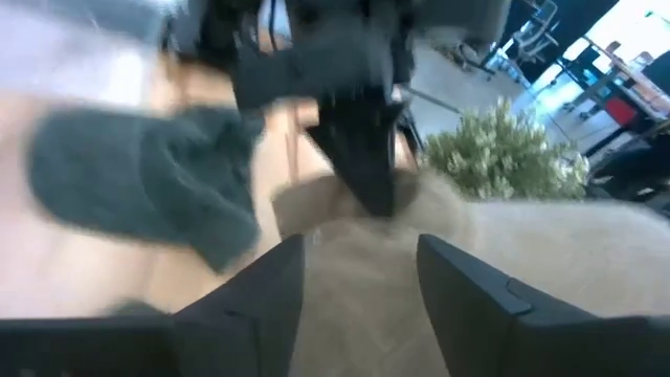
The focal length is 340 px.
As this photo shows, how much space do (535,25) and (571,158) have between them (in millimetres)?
4733

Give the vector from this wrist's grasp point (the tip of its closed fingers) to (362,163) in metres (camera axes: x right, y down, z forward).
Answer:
(0.006, -0.034, 0.084)

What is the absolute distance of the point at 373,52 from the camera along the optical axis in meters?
0.115

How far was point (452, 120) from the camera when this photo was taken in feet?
9.833

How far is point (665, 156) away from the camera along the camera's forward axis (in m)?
2.315

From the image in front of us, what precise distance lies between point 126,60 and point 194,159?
0.203 metres

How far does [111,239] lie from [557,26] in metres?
4.974

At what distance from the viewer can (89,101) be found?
360 millimetres

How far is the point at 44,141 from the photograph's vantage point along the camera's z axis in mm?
275

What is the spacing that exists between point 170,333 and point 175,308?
0.922ft

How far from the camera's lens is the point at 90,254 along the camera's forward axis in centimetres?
27.2

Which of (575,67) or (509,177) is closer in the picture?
(509,177)

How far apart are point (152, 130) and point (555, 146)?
1.254 ft

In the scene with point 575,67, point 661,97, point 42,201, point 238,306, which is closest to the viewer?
point 238,306

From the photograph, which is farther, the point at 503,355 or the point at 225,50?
the point at 225,50

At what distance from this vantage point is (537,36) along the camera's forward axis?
406.2 centimetres

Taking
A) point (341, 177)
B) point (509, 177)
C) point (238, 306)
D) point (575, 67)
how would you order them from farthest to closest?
point (575, 67) > point (509, 177) > point (341, 177) > point (238, 306)

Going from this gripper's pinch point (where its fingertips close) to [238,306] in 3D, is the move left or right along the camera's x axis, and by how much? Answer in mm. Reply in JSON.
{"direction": "left", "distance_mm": 28}

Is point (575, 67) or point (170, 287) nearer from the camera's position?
point (170, 287)

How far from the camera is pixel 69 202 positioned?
0.274 meters

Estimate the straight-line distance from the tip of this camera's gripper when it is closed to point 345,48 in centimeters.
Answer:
6.7

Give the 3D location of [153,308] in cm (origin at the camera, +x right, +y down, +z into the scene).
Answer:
(-14.3, 9.4, 26.9)

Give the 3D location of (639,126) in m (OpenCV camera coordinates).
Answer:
(2.441, -0.515, 2.670)

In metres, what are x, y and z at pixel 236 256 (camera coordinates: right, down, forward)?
(-0.089, 0.060, 0.312)

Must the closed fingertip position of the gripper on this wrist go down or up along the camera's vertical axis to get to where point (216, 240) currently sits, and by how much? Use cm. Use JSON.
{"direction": "down", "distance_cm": 2.6}

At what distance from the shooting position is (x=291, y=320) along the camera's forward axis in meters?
0.084

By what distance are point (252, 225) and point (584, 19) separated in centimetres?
486.7
